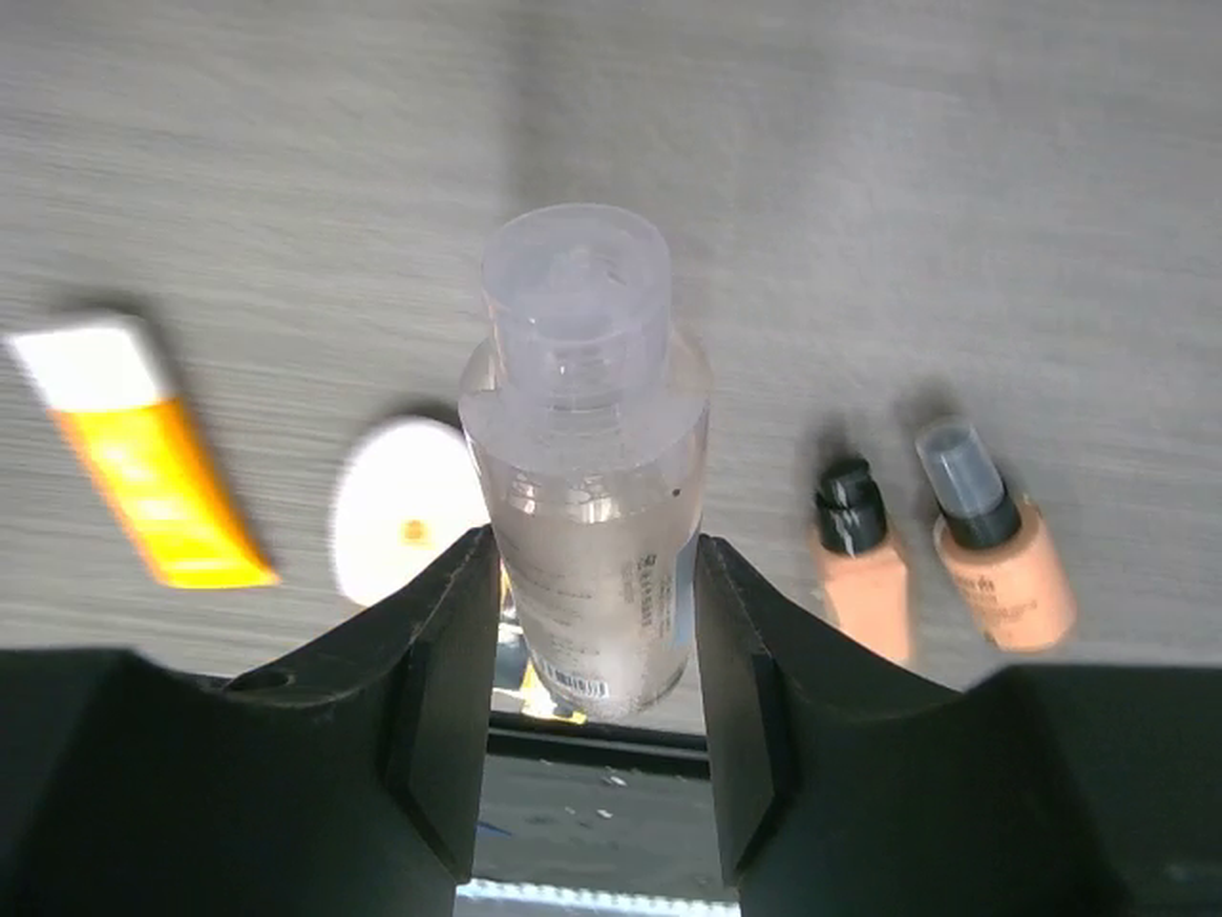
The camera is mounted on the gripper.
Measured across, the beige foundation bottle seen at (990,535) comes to 0.035 m.
